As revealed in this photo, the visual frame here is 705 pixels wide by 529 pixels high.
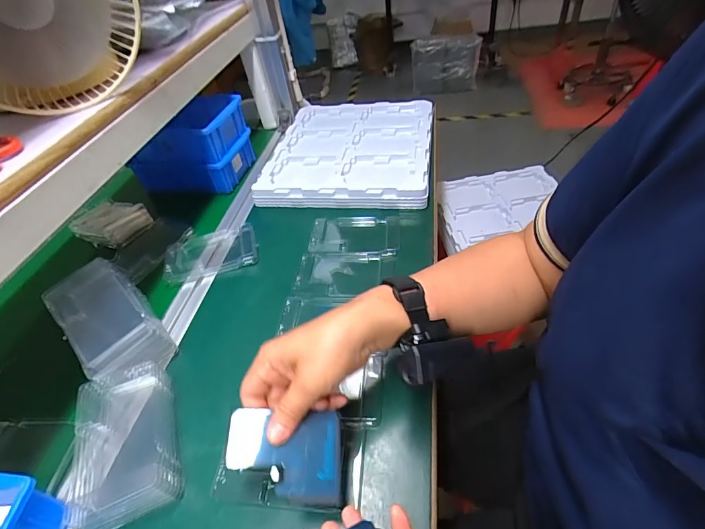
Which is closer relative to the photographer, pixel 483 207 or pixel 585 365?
pixel 585 365

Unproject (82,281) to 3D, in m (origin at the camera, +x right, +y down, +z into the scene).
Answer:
(-0.307, 0.020, 0.426)

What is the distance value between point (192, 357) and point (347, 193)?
12.59 inches

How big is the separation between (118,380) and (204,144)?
1.251ft

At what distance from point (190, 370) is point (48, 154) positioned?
0.814ft

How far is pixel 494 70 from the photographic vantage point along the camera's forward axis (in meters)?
2.527

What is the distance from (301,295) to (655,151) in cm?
36.4

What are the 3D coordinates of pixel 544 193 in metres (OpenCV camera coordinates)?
(0.424, -0.158, 0.855)

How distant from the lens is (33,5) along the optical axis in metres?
0.338

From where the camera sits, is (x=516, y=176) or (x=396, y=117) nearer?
(x=396, y=117)

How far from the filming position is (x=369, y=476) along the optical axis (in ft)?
1.068

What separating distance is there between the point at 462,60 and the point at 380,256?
2316mm

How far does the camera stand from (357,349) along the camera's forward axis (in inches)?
11.90

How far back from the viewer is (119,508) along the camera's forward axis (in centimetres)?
29.7

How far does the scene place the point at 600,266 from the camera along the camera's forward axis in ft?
0.796

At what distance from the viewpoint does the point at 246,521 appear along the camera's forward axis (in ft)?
1.020

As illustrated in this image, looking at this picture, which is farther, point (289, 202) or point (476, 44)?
point (476, 44)

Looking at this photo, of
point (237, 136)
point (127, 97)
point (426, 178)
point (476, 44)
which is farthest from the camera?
point (476, 44)

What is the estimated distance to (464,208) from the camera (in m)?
0.868

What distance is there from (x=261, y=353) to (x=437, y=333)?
14.5 cm

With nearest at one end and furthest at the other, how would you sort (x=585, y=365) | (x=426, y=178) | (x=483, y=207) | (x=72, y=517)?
(x=585, y=365) → (x=72, y=517) → (x=426, y=178) → (x=483, y=207)

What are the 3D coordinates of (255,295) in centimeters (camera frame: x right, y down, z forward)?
(-13.5, 4.3, 52.4)

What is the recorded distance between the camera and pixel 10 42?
377 millimetres
